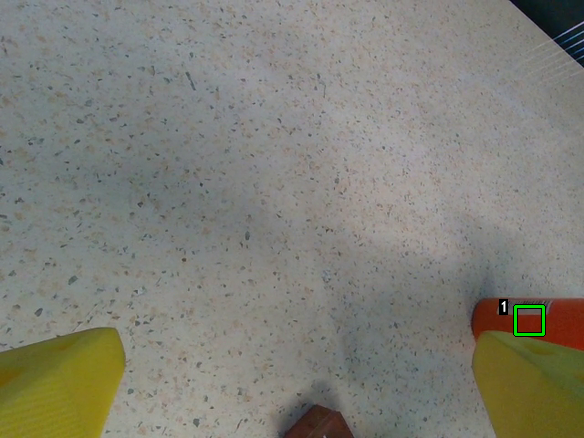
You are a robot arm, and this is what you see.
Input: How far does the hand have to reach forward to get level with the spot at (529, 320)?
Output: roughly 144 mm
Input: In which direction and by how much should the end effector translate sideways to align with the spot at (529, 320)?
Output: right by 181 mm
